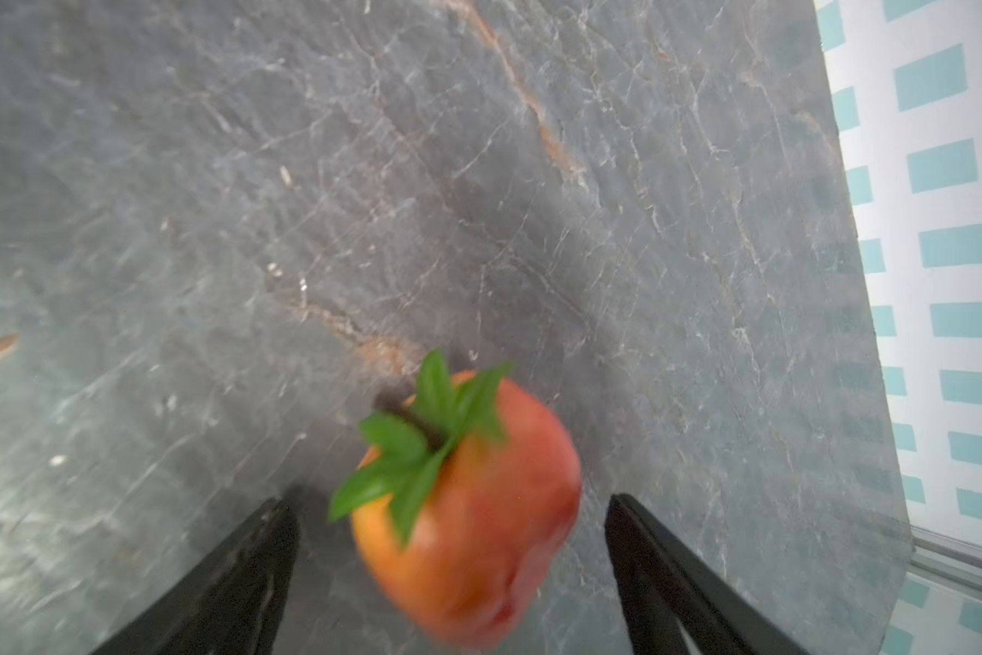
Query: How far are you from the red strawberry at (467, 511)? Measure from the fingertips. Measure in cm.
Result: 2.5
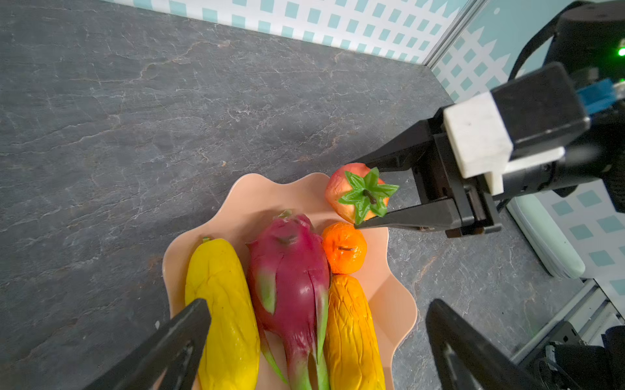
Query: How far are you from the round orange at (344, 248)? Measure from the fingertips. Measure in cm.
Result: 16.1
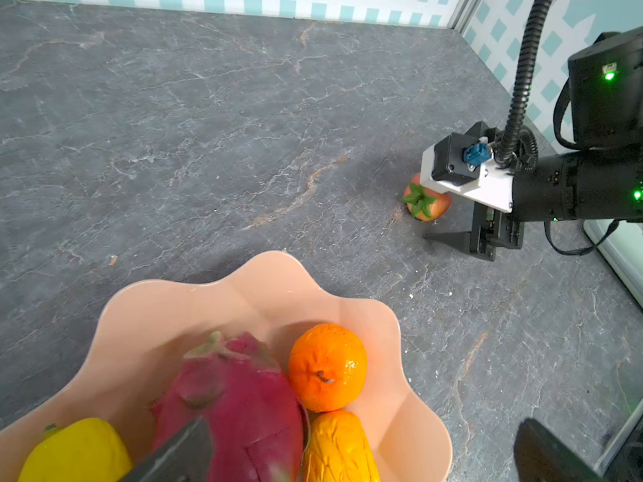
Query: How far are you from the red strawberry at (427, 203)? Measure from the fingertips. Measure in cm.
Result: 29.7
